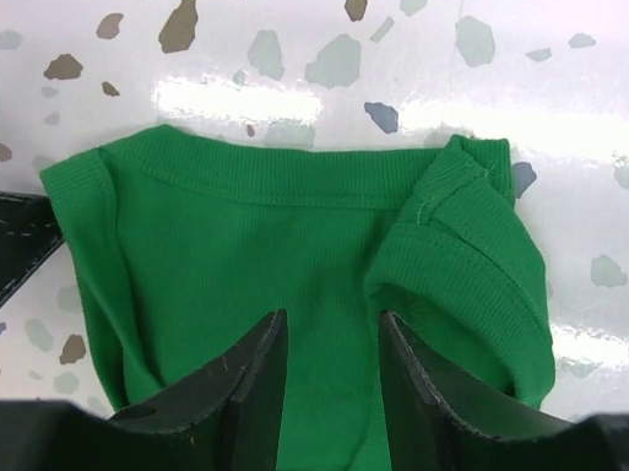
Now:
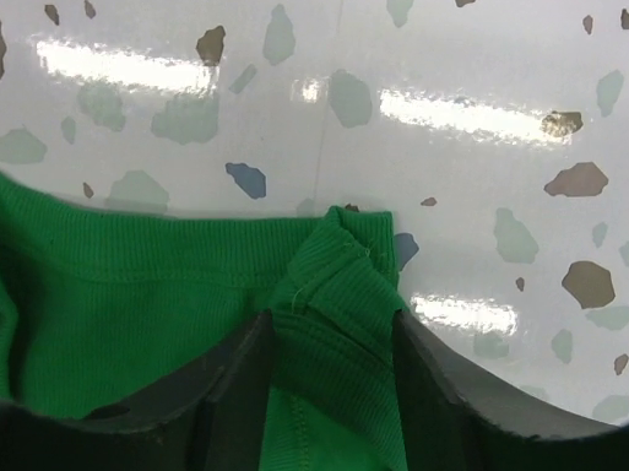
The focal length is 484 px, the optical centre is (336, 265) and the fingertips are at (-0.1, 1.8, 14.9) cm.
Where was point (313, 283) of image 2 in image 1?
[436, 199]
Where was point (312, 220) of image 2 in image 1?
[437, 149]
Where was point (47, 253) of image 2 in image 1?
[211, 184]
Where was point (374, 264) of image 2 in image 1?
[492, 183]
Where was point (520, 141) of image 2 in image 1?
out of view
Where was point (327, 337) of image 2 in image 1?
[449, 244]
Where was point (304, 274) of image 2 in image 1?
[429, 191]
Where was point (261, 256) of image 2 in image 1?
[391, 181]
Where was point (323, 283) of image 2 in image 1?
[445, 199]
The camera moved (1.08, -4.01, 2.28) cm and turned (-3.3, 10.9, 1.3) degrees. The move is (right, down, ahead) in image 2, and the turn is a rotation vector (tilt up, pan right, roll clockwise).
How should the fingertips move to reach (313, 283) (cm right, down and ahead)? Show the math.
Same point in image 1: (436, 199)
Lens distortion: small
With the camera's turn undone = (436, 199) rotated by (3.3, -10.9, -1.3) degrees = (341, 171)
Disparity in y = 171 - 283 = -112 px
Pixels from centre = 171 - 265 = -94 px
Depth = (focal length · move down - pixels from centre · move ahead) / disparity = (484 · (-4.01) - (-94) · 2.28) / (-112) = (-1940.84 - (-214.32)) / (-112) = -1726.52 / (-112) = 15.4 cm
Right of the camera = (x - centre x) · depth / focal length = (313 - 336) · 15.4 / 484 = -0.7 cm
Down from the camera = (y - centre y) · depth / focal length = (283 - 265) · 15.4 / 484 = 0.6 cm
From the fingertips = (right, down, depth) - fingertips = (-0.7, 0.6, 15.4) - (-0.1, 1.8, 14.9) = (-0.6, -1.2, 0.5) cm
If I closed now, would that point be between the fingertips? maybe
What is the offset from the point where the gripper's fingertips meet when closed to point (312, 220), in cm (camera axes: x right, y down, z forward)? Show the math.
Same point in image 1: (437, 149)
Lens distortion: small
With the camera's turn undone = (437, 149) rotated by (3.3, -10.9, -1.3) degrees = (341, 121)
Disparity in y = 121 - 220 = -99 px
Pixels from centre = 121 - 265 = -144 px
Depth = (focal length · move down - pixels from centre · move ahead) / disparity = (484 · (-4.01) - (-144) · 2.28) / (-99) = (-1940.84 - (-328.32)) / (-99) = -1612.52 / (-99) = 16.3 cm
Right of the camera = (x - centre x) · depth / focal length = (312 - 336) · 16.3 / 484 = -0.8 cm
Down from the camera = (y - centre y) · depth / focal length = (220 - 265) · 16.3 / 484 = -1.5 cm
From the fingertips = (right, down, depth) - fingertips = (-0.8, -1.5, 16.3) - (-0.1, 1.8, 14.9) = (-0.7, -3.3, 1.4) cm
If I closed now, would that point be between the fingertips? no
